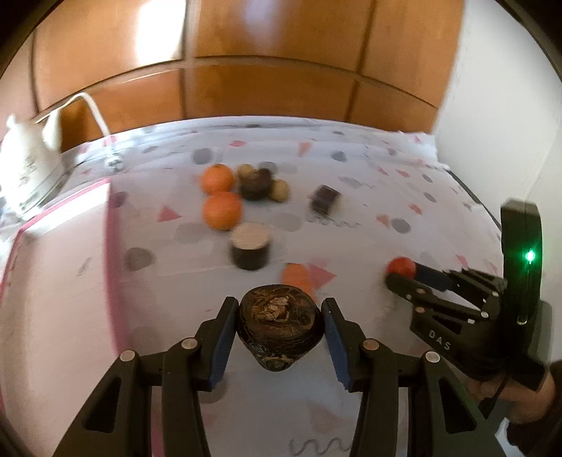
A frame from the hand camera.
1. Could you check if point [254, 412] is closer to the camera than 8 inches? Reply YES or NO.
YES
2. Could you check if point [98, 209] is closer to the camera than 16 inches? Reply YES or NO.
YES
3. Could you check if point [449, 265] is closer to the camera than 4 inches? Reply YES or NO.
NO
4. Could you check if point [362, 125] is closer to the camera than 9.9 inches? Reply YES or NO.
NO
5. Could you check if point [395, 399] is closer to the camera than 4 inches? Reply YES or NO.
YES
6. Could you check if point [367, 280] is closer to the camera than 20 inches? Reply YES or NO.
YES
